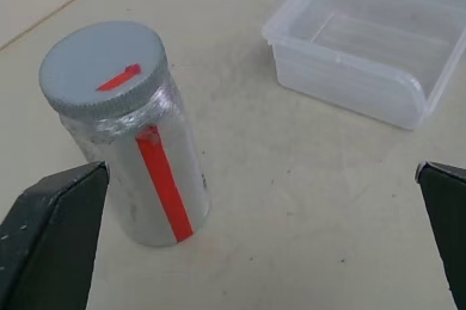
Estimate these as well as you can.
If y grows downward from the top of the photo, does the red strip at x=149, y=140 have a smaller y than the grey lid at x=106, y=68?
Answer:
no
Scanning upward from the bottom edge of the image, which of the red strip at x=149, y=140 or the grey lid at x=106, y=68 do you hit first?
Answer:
the red strip
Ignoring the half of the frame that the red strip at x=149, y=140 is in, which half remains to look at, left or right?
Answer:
right
